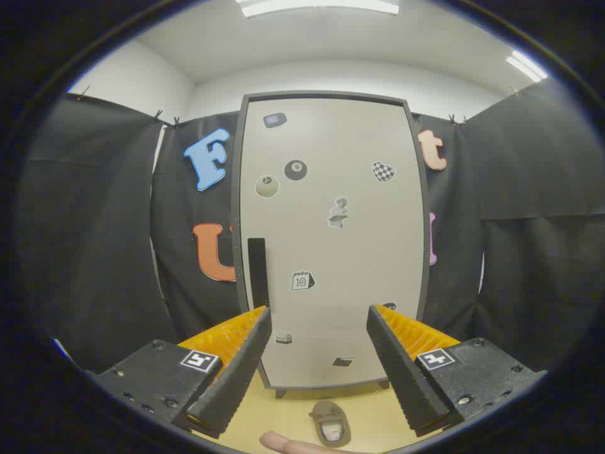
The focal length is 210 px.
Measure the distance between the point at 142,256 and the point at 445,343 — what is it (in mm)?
1289

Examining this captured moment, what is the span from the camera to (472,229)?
812mm

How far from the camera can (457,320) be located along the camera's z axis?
83.6 cm

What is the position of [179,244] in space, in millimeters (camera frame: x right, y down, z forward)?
(-679, 105, 989)

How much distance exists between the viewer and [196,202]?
3.240ft

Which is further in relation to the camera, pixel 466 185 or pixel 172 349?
pixel 466 185

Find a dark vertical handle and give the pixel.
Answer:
[257, 272]

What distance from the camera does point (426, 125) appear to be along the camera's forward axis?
87.1 centimetres

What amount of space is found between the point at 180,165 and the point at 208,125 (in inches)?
12.49

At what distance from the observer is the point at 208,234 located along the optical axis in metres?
0.982

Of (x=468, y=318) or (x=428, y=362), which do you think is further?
(x=468, y=318)

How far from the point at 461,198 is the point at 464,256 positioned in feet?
1.165

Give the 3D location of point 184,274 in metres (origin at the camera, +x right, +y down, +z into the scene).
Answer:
(-0.657, 0.292, 0.981)

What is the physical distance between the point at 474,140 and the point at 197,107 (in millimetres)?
2065

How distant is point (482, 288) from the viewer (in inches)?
28.98

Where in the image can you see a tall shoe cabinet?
(332, 239)

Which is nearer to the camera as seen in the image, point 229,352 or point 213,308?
point 229,352

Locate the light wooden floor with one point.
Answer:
(282, 410)

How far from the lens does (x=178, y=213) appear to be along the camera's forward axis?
0.993 m

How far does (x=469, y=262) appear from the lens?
82.5 cm
